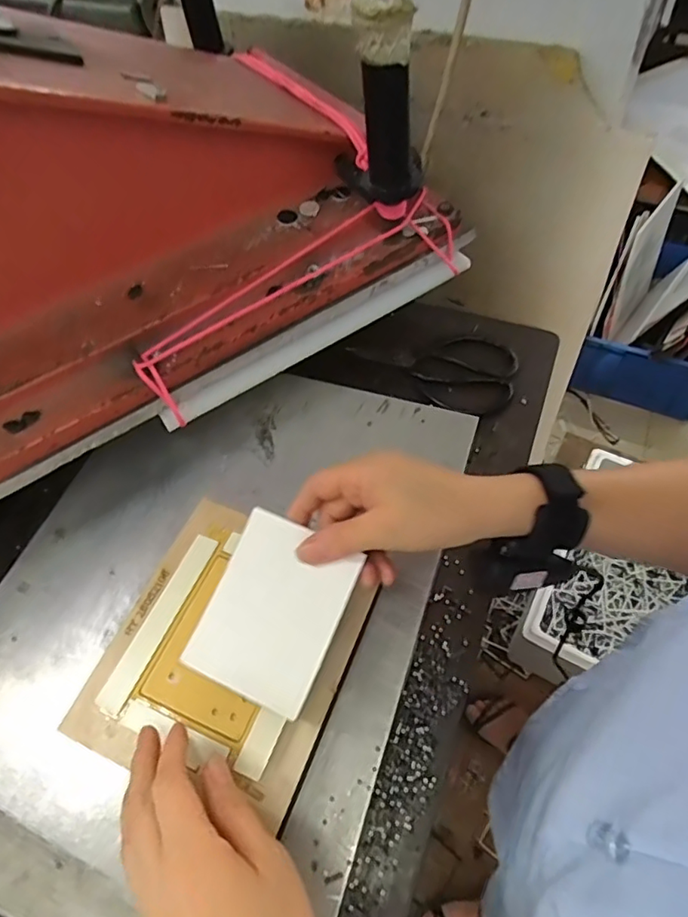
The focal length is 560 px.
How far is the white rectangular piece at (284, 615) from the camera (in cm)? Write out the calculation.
Edge pixels: (309, 529), (231, 691)
True span ≈ 11.6 cm
Span in the image = sqrt((309 - 231)^2 + (691 - 529)^2) = 180 px
Distance = focal length * true span / span in the image = 560 * 11.6 / 180 = 36.1 cm
